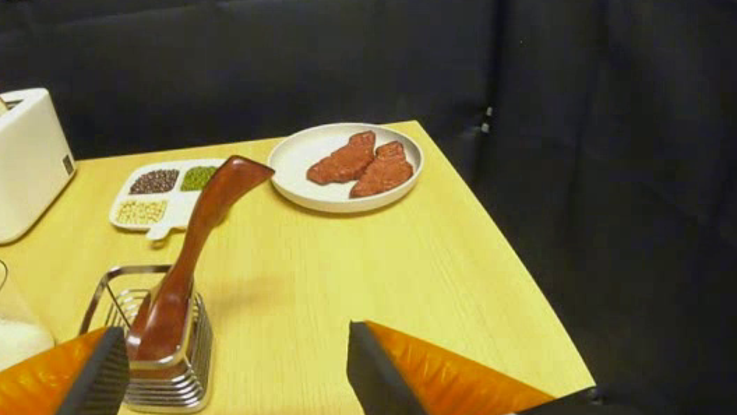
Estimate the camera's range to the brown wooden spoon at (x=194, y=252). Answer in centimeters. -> I'd say 30.0 cm.
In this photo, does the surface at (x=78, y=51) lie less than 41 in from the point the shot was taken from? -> yes
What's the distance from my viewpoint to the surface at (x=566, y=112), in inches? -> Maybe 29.8 in.
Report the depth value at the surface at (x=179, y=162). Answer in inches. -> About 23.6 in.
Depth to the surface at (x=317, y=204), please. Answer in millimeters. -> About 501 mm.
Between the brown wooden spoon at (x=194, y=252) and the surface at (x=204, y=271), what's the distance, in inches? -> Somewhere around 5.7 in.
